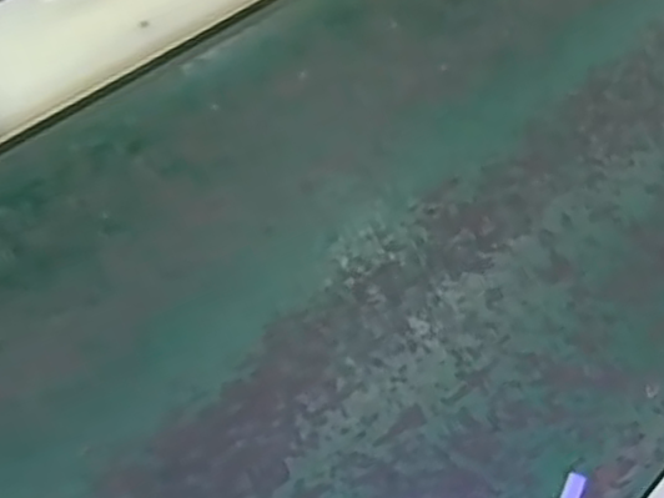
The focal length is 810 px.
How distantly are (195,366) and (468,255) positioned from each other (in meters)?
0.289

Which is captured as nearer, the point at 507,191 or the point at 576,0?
the point at 507,191

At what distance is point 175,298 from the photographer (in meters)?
0.899

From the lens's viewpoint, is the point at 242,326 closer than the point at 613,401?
No

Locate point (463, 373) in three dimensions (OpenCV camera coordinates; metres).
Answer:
(0.125, 0.118, 0.759)

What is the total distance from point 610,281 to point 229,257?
406 mm

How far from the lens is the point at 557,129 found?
0.970m

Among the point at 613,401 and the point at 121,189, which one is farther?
the point at 121,189

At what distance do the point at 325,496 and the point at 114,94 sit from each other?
0.661 metres

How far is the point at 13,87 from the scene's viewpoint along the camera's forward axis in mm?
1138

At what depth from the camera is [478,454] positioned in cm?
69.6

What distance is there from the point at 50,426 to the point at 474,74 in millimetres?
633

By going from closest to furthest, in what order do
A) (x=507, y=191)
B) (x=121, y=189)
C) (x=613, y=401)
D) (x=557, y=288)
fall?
1. (x=613, y=401)
2. (x=557, y=288)
3. (x=507, y=191)
4. (x=121, y=189)

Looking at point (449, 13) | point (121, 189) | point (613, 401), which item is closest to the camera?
point (613, 401)

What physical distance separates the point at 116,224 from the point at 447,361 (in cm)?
43.0

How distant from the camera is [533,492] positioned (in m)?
0.651

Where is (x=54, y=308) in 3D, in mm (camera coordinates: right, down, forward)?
(-267, 62, 924)

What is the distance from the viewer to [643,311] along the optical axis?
29.74 inches

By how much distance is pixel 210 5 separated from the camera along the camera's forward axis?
1.237m

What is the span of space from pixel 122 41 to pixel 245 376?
570 millimetres

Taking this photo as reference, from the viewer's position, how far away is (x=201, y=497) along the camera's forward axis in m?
0.740

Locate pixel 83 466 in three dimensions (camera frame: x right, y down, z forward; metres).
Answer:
(-0.206, 0.191, 0.787)

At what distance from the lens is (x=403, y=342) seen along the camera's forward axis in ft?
2.621
